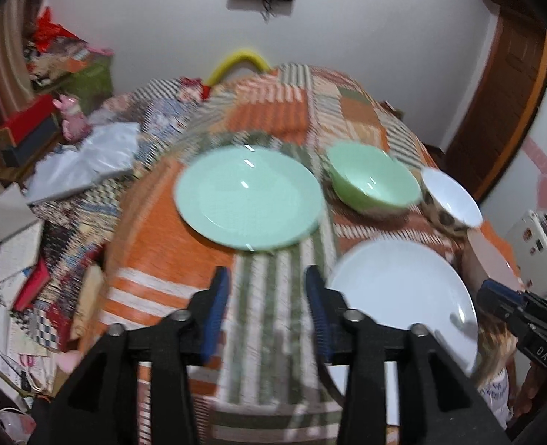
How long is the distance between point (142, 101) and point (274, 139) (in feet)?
2.44

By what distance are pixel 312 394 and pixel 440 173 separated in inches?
16.65

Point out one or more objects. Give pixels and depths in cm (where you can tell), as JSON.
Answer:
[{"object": "white plate", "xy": [402, 289], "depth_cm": 20.7}, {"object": "pink toy", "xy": [71, 118]}, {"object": "door", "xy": [501, 98]}, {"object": "green plate", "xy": [248, 199], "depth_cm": 28.0}, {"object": "white appliance", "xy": [539, 246]}, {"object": "green bowl", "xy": [373, 181], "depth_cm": 33.4}]

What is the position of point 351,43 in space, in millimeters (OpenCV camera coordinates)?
(561, -1249, 1163)

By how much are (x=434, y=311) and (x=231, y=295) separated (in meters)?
0.22

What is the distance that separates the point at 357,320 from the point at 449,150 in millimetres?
2619

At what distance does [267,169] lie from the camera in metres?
0.33

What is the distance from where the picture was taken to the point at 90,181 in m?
0.43

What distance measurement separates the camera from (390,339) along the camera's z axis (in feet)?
0.22

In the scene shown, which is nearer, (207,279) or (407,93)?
(207,279)

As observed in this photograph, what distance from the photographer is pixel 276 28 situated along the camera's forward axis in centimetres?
107.6

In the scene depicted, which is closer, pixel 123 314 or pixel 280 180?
pixel 123 314

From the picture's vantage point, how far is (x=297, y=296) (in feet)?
0.67

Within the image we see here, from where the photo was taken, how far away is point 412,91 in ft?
4.76

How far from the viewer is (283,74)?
63.1cm

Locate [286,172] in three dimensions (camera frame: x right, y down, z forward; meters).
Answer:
(0.019, -0.072, 0.323)

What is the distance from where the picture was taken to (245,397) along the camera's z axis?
135 mm
